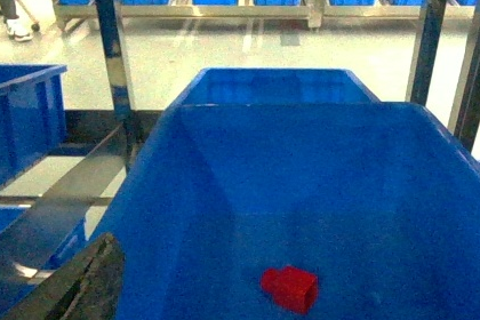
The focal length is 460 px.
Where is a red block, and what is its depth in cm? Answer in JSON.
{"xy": [290, 287], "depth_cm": 49.9}
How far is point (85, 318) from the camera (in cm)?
8.1
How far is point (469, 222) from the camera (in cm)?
43.1
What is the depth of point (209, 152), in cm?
61.6
